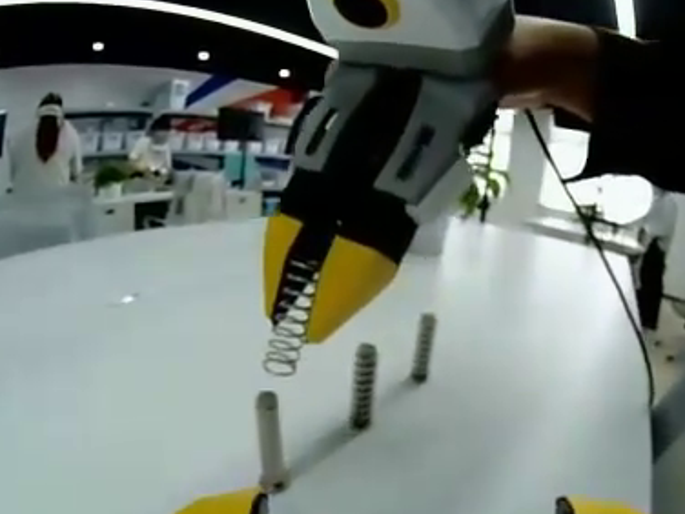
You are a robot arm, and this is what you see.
**Question:** Tell me if pixel (430, 323) is beyond 20 centimetres from the camera. (yes/no)
**Answer:** Yes

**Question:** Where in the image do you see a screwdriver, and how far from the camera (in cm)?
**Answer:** Screwdriver not found

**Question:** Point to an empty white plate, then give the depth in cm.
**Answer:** Not found

**Question:** Roughly how far is the held spring at (285, 332) from pixel (489, 281) in the actual scene?
**Answer:** 61.2 centimetres

**Question:** Give a pixel on a bare pin, and its distance along the optical axis in cm.
**Answer:** (272, 438), 17.4 centimetres

